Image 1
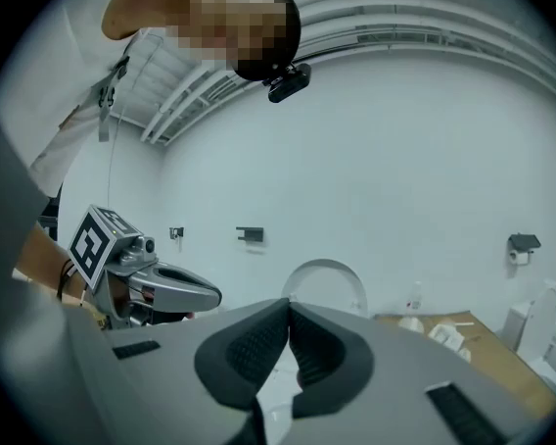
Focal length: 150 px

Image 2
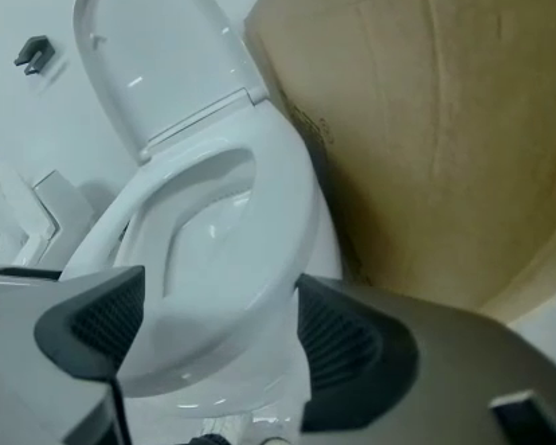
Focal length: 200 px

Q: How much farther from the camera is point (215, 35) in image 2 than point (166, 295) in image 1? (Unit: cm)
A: 19.3
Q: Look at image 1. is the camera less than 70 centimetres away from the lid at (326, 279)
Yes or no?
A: yes
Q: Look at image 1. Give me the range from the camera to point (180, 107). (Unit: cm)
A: 136.3
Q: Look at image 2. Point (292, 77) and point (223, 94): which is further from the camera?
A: point (223, 94)
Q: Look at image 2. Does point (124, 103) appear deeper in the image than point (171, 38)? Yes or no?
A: yes
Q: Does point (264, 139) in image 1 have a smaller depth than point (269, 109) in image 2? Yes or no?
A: no
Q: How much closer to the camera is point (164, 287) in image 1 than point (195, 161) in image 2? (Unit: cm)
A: 23.2
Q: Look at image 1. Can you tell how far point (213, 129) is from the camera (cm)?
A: 144.2
